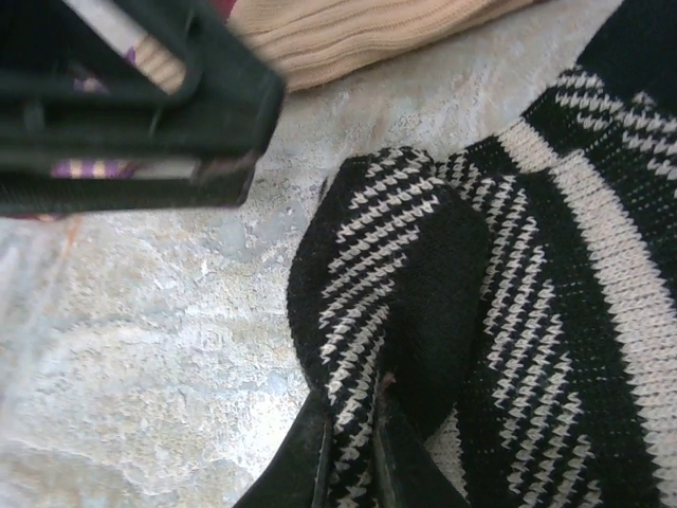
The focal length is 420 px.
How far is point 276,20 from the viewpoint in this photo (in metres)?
0.18

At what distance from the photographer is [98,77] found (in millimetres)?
119

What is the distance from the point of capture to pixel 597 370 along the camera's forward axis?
0.273ft

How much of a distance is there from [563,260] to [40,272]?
9.37 inches

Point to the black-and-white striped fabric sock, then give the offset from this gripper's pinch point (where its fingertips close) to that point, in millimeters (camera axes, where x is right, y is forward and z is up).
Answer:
(508, 319), offset (34, -4, 21)

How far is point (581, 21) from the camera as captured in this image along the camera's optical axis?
0.396 feet

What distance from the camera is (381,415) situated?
7.4cm

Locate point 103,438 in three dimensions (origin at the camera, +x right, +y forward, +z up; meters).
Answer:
(-0.087, 0.150, -0.067)

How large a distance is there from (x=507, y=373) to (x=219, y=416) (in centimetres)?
8.9

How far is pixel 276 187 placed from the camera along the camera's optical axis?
0.506 feet

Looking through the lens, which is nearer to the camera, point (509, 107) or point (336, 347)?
point (336, 347)

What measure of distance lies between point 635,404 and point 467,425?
1.26 inches

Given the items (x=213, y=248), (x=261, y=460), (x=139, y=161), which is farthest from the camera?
(x=213, y=248)

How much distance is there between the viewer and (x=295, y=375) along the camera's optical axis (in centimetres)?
12.2

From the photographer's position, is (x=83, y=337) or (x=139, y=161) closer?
(x=139, y=161)

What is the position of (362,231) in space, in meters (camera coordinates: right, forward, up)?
(0.004, 0.093, 0.005)

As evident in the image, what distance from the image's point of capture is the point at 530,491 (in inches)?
3.20

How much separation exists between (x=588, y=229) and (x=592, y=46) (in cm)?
4.9
